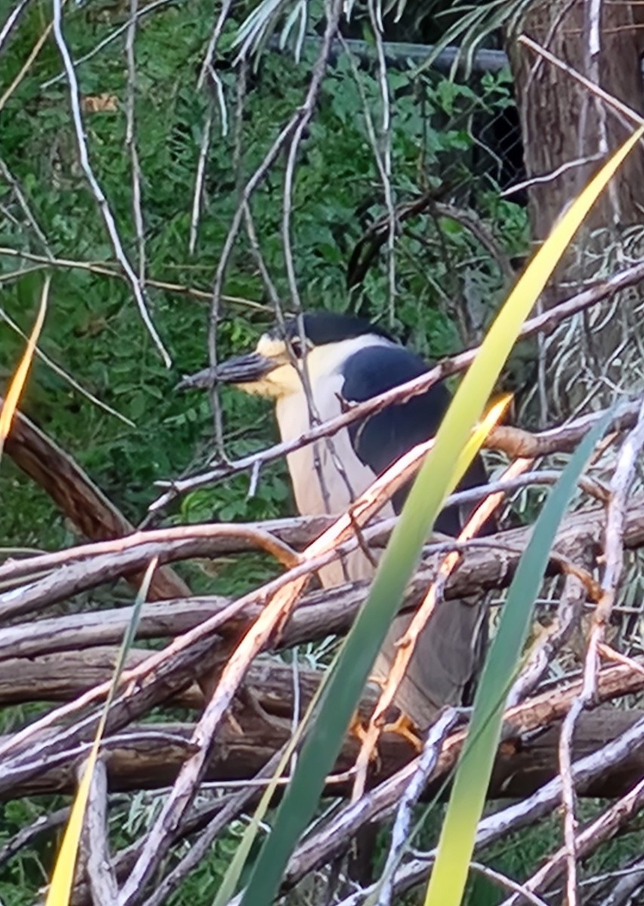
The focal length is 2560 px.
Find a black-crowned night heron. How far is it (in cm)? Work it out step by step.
Pixel: (357, 463)
Opposite edges: (303, 318), (458, 703)
Size in pixels = sqrt((458 - 303)**2 + (703 - 318)**2) = 415 px
Physical size ~ 37.0 cm
Distance = focal length * physical size / size in pixels = 2560 * 37.0 / 415 = 228.2 cm
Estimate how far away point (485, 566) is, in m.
1.662
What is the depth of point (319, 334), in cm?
237.1
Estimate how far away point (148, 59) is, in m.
2.409
